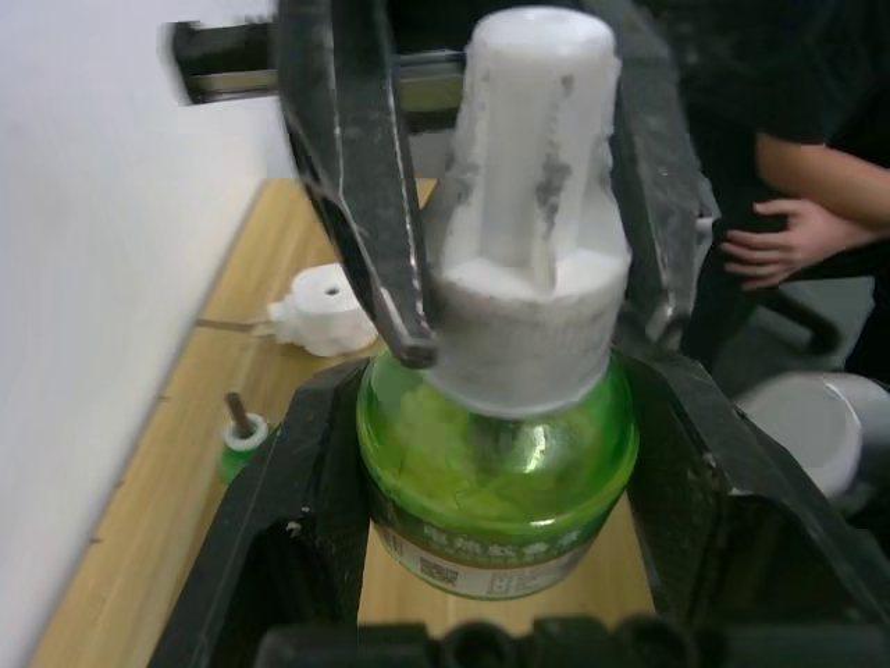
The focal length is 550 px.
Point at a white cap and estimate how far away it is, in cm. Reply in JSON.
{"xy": [536, 209], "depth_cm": 5.5}
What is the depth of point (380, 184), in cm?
6.2
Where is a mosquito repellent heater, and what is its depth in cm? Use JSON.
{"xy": [328, 308], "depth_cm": 34.2}
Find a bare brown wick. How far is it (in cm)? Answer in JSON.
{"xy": [239, 433], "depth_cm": 26.1}
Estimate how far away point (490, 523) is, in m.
0.068
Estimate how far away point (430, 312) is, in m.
0.060
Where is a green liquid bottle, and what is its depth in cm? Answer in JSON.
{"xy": [495, 487], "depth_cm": 6.8}
